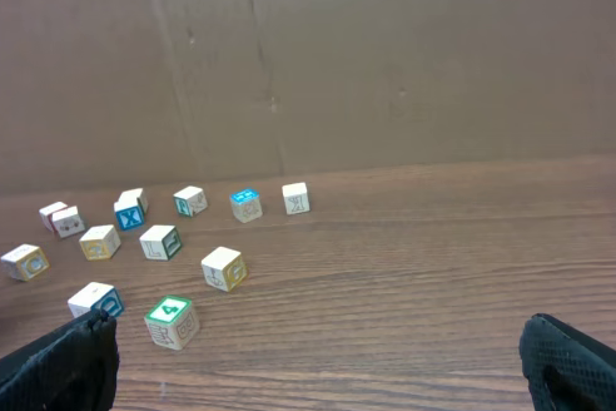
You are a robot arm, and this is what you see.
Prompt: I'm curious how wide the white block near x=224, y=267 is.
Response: 4.6 cm

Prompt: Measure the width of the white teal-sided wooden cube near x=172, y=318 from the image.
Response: 4.6 cm

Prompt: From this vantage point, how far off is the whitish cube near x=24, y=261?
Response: 46.4 cm

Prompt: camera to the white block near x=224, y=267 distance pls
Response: 39.5 cm

